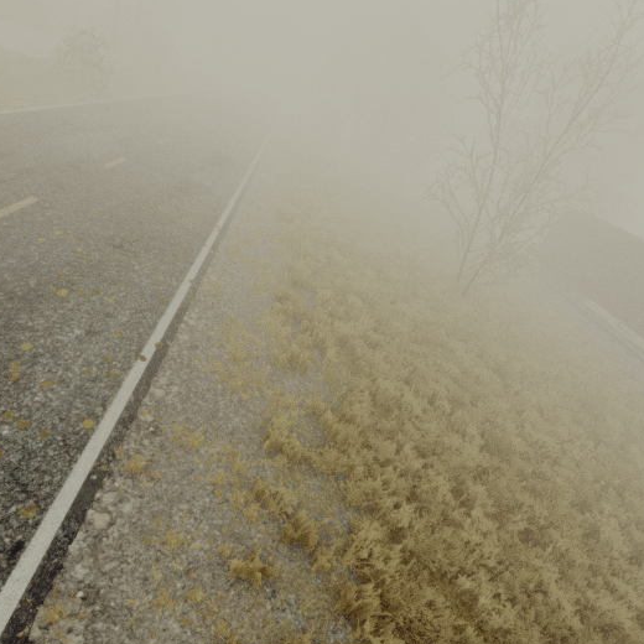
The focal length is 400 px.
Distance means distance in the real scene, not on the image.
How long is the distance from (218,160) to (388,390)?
14.6 metres

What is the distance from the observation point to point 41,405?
17.0ft

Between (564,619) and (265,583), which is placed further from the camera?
(564,619)

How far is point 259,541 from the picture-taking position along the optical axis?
5.10 metres

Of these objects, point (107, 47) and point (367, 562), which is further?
point (107, 47)

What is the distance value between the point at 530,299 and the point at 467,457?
16489 mm

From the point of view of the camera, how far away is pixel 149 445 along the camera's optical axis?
18.2ft

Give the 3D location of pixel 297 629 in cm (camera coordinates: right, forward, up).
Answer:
(-25, 450, -332)

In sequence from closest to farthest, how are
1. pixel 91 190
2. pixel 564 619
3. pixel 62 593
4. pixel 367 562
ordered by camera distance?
pixel 62 593 → pixel 367 562 → pixel 564 619 → pixel 91 190

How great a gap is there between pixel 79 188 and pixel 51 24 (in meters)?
32.7

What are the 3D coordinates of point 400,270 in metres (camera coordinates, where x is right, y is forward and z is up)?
(3.24, 15.92, 2.13)

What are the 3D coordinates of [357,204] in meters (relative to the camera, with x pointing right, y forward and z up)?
(2.18, 23.45, 7.10)

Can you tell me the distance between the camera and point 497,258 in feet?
50.0

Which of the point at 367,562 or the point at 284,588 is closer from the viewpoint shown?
the point at 284,588

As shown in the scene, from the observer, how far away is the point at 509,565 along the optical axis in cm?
634

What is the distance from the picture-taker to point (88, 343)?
247 inches

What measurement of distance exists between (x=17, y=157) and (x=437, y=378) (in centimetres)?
1198

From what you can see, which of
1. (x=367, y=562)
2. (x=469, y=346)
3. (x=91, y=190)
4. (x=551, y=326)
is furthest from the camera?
(x=551, y=326)

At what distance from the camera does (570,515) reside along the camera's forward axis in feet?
25.4

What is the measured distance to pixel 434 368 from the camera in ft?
32.8

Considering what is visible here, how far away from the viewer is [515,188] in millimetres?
15367
